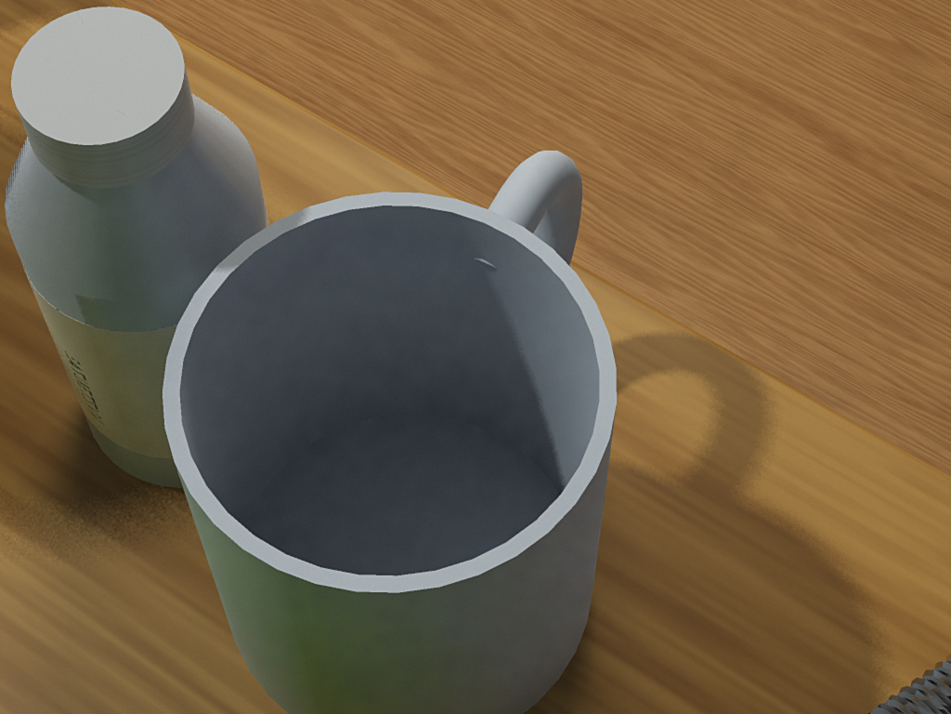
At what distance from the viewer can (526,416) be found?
1.303 feet

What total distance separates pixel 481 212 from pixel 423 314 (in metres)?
0.04

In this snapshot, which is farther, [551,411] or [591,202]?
[591,202]

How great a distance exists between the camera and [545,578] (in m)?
0.33

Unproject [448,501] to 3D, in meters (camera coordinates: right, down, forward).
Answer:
(-0.006, 0.032, 0.408)

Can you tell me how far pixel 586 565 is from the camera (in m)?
0.36

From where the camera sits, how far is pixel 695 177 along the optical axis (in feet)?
4.04

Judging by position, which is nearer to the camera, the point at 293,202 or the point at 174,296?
the point at 174,296

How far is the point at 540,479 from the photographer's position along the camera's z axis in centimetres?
41.0

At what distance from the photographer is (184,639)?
0.40m

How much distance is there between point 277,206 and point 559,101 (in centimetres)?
82.8

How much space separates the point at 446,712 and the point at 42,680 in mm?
90

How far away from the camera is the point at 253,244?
1.120ft

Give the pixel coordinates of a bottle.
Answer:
[123, 213]

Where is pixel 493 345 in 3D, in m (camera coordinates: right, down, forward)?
(0.004, -0.002, 0.381)

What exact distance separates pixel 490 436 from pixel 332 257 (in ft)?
0.25

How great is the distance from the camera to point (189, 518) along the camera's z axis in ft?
1.35

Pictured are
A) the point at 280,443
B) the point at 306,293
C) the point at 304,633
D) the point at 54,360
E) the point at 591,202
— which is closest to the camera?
the point at 304,633
